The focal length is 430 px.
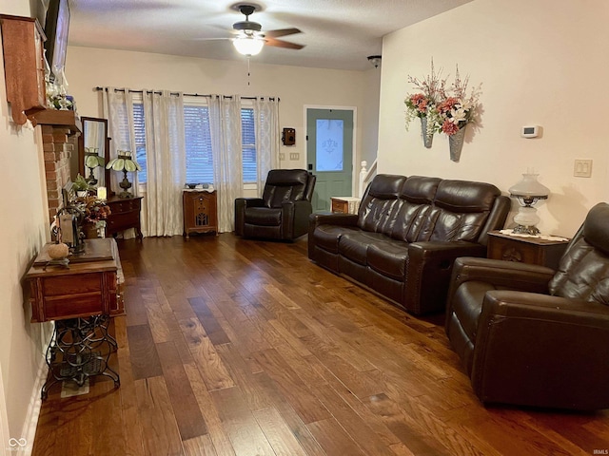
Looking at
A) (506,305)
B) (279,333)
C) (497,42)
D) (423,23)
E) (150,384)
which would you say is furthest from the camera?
(423,23)

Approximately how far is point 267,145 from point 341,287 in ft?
11.9

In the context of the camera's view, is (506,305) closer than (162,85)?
Yes

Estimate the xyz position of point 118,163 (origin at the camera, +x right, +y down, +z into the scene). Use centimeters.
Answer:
(-252, -87, 583)

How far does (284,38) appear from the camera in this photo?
17.7 feet

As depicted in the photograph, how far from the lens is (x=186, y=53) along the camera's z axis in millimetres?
6230

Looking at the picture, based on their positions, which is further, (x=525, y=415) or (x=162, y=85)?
(x=162, y=85)

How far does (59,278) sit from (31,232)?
0.50m

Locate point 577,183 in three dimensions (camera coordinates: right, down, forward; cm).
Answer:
(200, -32, 316)

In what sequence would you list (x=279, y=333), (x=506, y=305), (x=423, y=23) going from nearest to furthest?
(x=506, y=305) → (x=279, y=333) → (x=423, y=23)

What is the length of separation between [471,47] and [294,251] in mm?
3076

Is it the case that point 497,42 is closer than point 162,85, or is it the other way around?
point 497,42

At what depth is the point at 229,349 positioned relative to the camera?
2840 millimetres

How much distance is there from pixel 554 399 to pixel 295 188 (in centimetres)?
484

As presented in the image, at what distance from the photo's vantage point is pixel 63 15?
130 inches

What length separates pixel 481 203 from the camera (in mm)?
3615

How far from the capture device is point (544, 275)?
8.70 feet

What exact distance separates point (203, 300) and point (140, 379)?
1.30 metres

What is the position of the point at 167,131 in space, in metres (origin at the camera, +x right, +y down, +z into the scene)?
(-2.02, -1.43, 6.37)

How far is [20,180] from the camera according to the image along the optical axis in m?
2.12

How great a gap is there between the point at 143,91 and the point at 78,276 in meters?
4.78

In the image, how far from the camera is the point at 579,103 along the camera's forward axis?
312 centimetres

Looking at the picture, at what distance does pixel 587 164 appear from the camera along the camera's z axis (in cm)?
308
